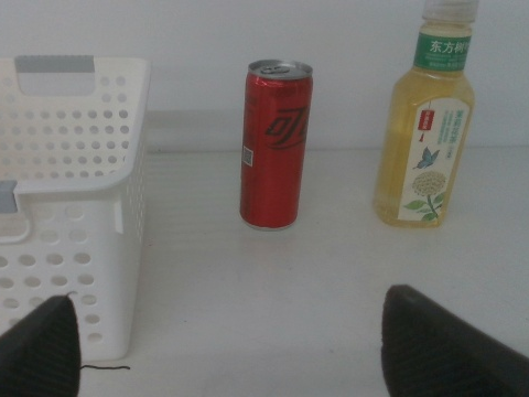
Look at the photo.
the can longest dimension (cm)	14.9
the can measured width (cm)	5.2
the can depth from viewpoint (cm)	41.4
